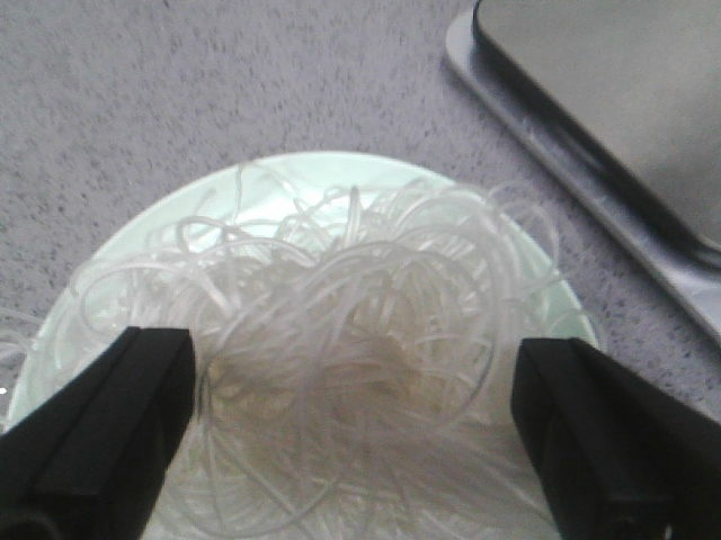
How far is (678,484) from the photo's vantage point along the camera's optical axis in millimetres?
69

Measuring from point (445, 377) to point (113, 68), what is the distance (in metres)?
0.22

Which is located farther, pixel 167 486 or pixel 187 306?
pixel 187 306

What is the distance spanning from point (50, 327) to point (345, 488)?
117 millimetres

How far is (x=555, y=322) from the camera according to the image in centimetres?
17.2

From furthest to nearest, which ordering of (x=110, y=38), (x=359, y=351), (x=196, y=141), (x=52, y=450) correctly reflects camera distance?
(x=110, y=38), (x=196, y=141), (x=359, y=351), (x=52, y=450)

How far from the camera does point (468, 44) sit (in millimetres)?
223

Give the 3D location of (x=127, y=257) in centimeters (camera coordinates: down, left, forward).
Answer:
(0.4, 8.3, 19.8)

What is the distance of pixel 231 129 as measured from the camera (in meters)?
0.24

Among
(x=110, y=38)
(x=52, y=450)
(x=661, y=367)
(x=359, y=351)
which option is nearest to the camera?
(x=52, y=450)

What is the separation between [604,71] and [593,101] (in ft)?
0.05

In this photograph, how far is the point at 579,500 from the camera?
0.253 ft

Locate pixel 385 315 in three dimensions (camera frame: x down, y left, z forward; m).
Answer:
(0.020, -0.007, 0.160)

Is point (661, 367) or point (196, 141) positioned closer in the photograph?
point (661, 367)

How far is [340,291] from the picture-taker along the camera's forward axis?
16.5 centimetres

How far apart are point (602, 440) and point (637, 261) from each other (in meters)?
0.14

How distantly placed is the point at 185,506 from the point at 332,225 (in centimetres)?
9.9

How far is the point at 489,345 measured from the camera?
0.514 feet

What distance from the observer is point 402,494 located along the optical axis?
0.444ft

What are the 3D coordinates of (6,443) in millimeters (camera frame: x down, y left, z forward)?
(26, 47, 74)

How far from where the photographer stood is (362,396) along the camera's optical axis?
147 mm

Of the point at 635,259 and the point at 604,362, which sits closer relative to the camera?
the point at 604,362
